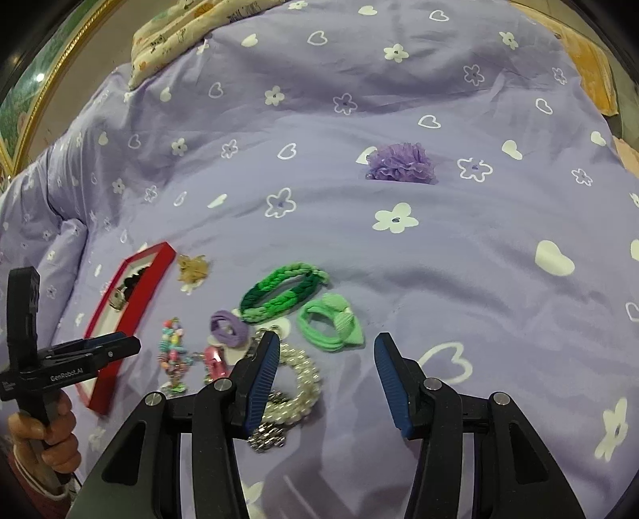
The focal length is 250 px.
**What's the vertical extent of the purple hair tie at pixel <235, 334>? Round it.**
1 inch

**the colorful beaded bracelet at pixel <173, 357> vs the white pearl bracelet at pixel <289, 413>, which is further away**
the colorful beaded bracelet

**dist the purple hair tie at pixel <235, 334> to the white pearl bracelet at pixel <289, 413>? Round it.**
3 inches

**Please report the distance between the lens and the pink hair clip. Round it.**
7 inches

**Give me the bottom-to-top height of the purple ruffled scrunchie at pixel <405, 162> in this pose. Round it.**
1 inch

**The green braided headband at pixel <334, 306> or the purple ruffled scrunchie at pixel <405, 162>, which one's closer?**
the green braided headband

